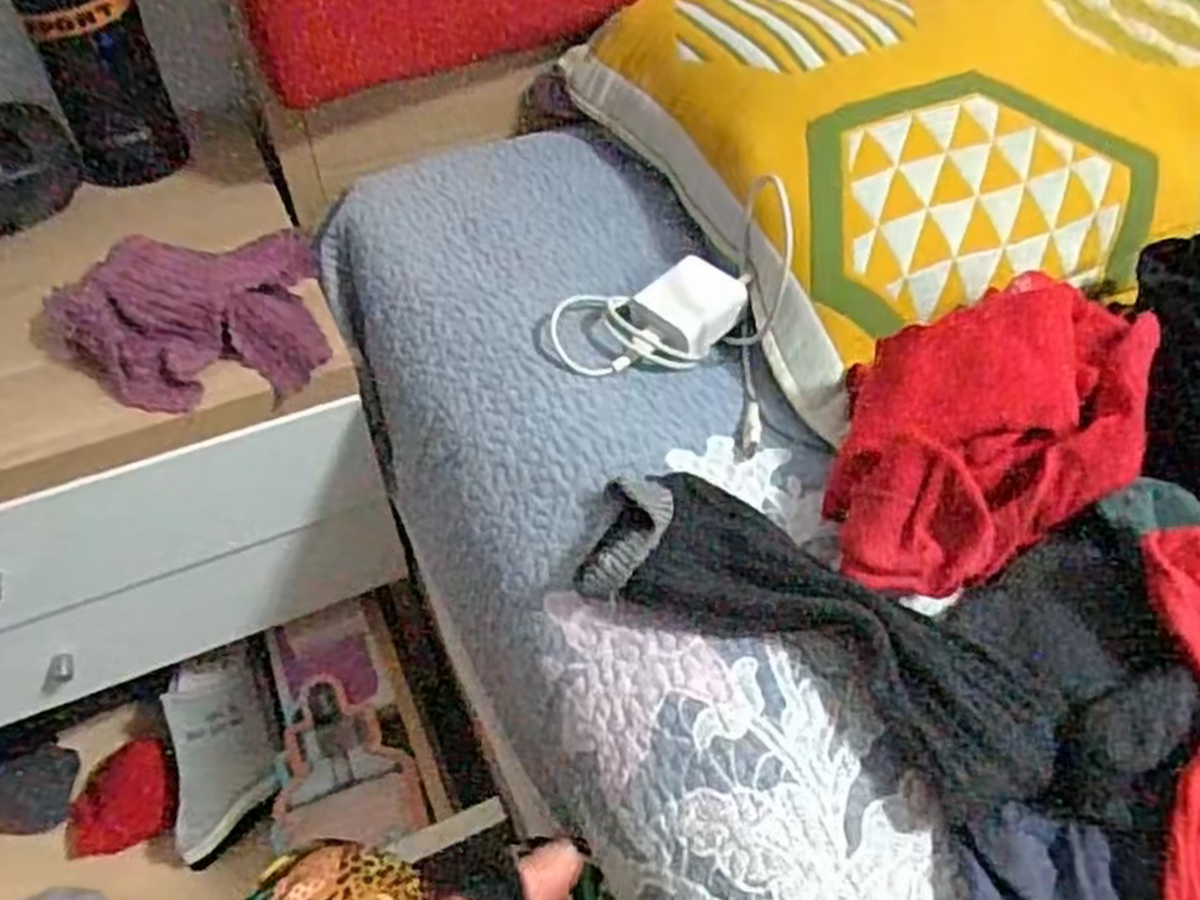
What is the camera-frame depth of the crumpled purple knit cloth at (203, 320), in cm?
52.3
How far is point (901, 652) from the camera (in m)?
0.36
